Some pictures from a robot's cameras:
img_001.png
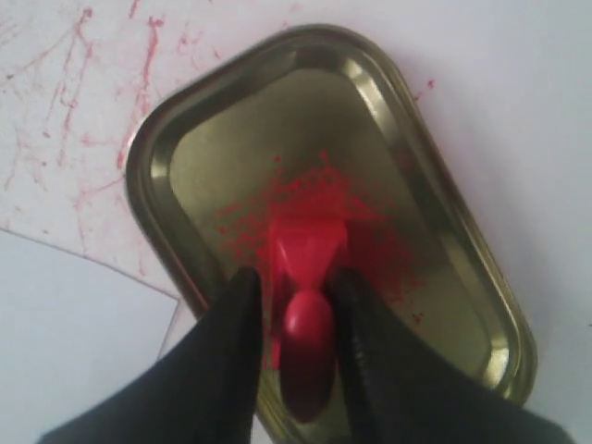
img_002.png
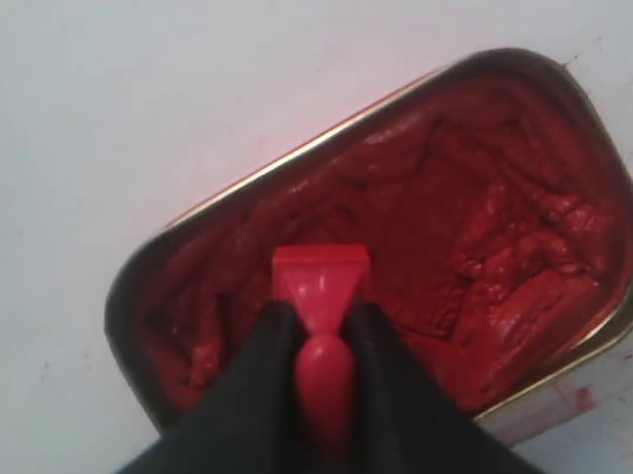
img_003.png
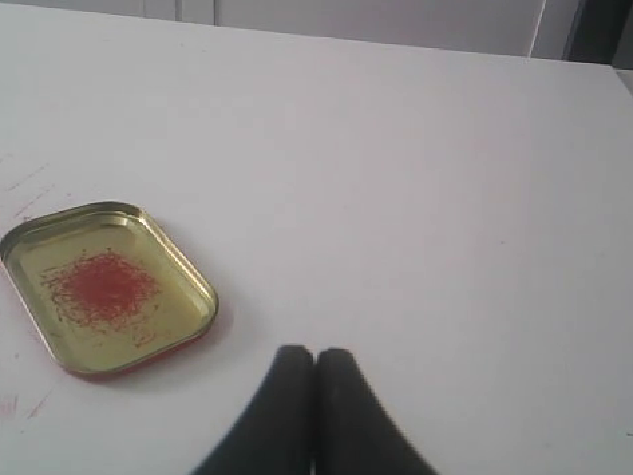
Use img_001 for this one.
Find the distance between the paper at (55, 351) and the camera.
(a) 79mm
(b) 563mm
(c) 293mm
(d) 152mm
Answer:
(d)
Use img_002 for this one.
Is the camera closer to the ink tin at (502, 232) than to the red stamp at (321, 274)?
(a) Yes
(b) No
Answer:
(b)
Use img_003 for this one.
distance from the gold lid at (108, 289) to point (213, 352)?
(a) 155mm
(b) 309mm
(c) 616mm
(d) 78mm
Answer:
(d)
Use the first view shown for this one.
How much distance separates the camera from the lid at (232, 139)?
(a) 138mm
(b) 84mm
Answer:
(a)
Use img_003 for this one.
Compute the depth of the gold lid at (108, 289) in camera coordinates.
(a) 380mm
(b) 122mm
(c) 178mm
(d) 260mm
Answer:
(a)
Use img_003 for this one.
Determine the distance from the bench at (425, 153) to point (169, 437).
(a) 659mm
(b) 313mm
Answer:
(b)
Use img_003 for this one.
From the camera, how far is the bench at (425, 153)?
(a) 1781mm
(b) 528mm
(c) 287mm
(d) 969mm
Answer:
(b)
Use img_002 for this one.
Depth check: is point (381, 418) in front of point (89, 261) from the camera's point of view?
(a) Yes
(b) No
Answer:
(a)
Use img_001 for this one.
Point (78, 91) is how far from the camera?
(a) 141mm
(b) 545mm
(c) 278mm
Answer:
(a)
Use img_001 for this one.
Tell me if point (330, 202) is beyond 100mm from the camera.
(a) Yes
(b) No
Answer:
(a)
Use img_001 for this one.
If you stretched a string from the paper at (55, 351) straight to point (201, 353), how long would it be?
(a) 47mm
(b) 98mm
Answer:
(b)
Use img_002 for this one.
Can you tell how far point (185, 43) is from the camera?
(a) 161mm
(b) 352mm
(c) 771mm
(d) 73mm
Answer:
(a)
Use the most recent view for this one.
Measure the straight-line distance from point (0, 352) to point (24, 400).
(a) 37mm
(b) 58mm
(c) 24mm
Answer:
(a)
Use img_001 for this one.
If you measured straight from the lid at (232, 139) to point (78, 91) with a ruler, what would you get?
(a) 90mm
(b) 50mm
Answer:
(b)
